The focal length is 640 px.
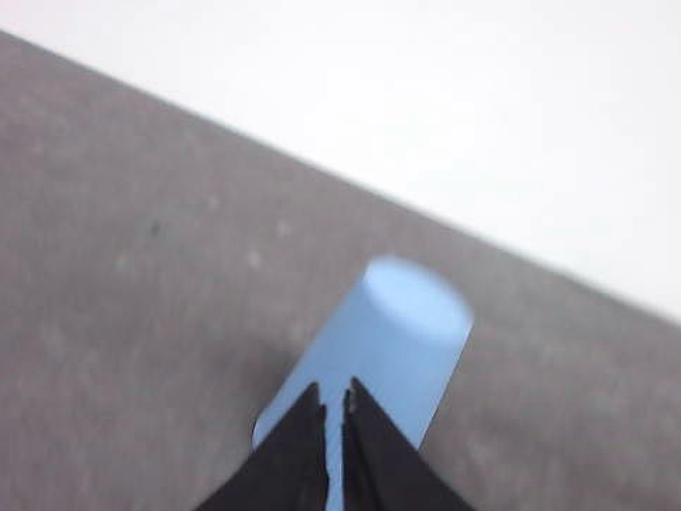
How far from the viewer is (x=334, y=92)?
2.330ft

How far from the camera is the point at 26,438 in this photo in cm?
28.1

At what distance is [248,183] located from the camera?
620 mm

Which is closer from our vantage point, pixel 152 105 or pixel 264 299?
pixel 264 299

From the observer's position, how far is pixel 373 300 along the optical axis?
288 mm

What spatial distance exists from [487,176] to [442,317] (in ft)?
1.602

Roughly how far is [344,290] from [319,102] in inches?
10.98

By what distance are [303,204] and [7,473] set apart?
1.346ft

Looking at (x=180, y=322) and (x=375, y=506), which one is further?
(x=180, y=322)

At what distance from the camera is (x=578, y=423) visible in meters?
0.501

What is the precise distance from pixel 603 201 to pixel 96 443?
0.648 m

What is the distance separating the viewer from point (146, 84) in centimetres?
70.8

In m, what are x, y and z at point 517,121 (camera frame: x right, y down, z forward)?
(0.198, -0.151, 0.721)

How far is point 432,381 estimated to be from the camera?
11.51 inches

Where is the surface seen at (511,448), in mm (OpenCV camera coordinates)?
(115, 129, 435)

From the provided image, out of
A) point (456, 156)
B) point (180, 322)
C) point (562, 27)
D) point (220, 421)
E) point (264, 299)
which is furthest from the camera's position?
point (456, 156)

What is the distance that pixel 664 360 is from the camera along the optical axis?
69.8 centimetres

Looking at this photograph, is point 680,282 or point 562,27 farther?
point 680,282

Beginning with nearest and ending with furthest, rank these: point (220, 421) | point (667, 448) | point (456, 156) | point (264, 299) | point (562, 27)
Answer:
point (220, 421), point (264, 299), point (667, 448), point (562, 27), point (456, 156)

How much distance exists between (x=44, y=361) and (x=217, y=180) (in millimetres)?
302

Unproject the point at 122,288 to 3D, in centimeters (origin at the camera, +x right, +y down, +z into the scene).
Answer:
(-13.6, 2.0, 40.0)

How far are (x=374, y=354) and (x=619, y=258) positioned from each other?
60.9 centimetres

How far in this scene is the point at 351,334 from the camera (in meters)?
0.294
